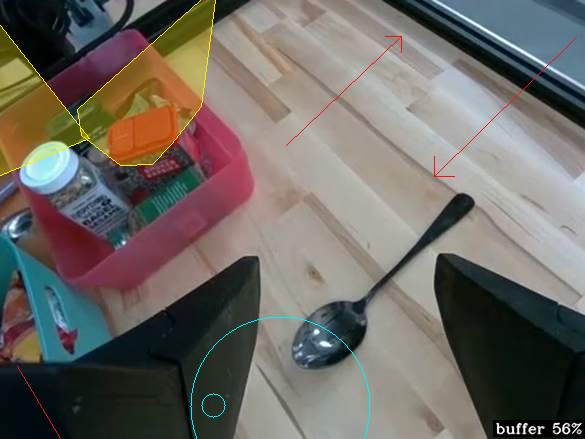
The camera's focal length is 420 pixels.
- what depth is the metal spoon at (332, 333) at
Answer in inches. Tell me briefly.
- 12.8 in from the camera.
